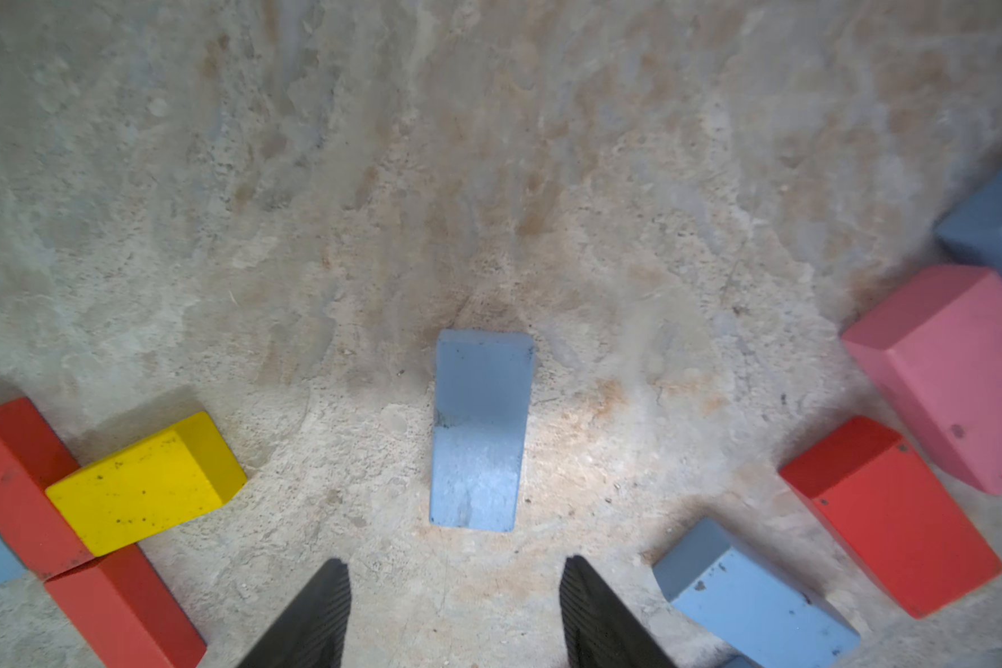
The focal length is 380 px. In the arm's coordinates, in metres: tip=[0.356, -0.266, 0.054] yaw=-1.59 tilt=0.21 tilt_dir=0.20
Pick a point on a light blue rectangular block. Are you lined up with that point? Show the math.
Light blue rectangular block: pixel (479, 433)
Spot straight below the gripper: (461, 503)
Gap right in the picture ≈ 0.006 m
Gap up in the picture ≈ 0.023 m
Picture right, in the arm's axes = (cos(yaw), sin(yaw)) = (cos(-1.59), sin(-1.59)) = (-0.019, -1.000)
Picture up, in the arm's axes = (-sin(yaw), cos(yaw)) = (1.000, -0.019)
Move = gap right * picture right + gap up * picture up = 0.006 * (-0.019, -1.000) + 0.023 * (1.000, -0.019) = (0.023, -0.006) m
Target = tip + move = (0.356, -0.266) + (0.023, -0.006) = (0.379, -0.272) m
Distance to move = sqrt(0.023^2 + (-0.006)^2) = 0.024 m
Lined up (within 0.02 m)? 0.024 >= 0.02, so no
